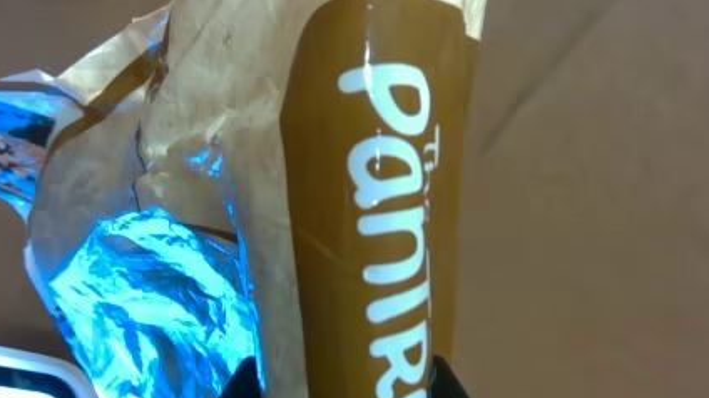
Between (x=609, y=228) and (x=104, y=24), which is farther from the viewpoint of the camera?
(x=609, y=228)

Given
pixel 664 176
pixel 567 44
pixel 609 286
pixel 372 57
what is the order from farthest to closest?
pixel 609 286, pixel 664 176, pixel 567 44, pixel 372 57

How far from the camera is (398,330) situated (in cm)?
6.1

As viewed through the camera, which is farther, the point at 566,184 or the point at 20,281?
the point at 20,281

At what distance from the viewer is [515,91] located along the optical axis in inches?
7.26

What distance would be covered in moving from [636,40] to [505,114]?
0.151 feet

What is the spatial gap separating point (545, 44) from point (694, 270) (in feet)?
0.373

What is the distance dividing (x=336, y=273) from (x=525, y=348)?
21.2 cm

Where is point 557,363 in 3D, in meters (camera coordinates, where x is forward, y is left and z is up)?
(0.249, -0.093, -0.075)

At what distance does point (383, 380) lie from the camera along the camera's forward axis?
0.062 m

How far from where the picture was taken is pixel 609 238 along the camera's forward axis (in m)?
0.211

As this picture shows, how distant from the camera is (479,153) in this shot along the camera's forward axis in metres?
0.198

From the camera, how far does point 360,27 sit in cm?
5.5

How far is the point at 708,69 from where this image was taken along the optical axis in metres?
0.174

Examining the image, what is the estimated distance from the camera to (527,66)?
0.179 m

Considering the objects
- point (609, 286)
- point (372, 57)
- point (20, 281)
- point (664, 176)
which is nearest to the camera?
point (372, 57)

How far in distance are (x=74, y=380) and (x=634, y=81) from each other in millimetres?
225

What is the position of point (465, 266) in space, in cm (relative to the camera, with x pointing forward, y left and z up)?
(22.6, -4.6, -2.8)

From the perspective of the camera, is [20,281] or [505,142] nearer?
[505,142]

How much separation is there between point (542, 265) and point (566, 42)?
9.1 cm

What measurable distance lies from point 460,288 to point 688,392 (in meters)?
0.120

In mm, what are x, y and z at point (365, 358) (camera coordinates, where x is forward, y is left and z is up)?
(61, -1, -18)

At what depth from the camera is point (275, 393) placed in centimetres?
6.6
